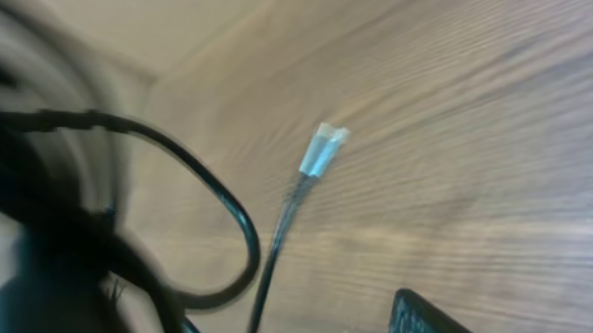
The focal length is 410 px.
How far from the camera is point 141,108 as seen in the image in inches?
38.48

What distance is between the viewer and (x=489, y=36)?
0.31m

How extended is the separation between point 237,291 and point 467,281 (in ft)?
0.81

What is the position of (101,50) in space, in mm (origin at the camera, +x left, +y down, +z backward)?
(425, -254, -856)

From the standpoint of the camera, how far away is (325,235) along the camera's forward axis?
1.196 feet

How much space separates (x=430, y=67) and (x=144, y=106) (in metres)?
0.80

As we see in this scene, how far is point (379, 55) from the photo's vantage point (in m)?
0.39

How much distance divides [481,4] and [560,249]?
0.619 ft

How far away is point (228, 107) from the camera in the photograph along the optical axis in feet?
1.98

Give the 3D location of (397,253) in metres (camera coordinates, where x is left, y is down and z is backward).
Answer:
(-0.071, 0.062, -0.304)

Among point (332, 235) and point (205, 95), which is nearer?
point (332, 235)

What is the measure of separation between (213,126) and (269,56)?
0.14 meters

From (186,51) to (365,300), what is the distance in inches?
25.70

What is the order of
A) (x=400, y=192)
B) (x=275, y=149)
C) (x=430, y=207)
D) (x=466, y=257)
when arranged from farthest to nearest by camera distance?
1. (x=275, y=149)
2. (x=400, y=192)
3. (x=430, y=207)
4. (x=466, y=257)

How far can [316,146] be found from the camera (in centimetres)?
41.4

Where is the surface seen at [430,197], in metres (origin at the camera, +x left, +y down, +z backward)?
(-0.093, 0.022, -0.299)

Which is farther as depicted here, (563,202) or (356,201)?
(356,201)

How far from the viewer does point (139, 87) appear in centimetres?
97.5

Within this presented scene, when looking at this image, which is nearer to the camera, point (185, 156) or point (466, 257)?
point (466, 257)

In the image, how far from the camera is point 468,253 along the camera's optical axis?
26.6 centimetres

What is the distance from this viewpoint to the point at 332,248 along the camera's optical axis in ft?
1.16

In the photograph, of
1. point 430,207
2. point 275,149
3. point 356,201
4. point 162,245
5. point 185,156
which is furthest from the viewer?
point 185,156

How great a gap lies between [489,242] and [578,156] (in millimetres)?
66
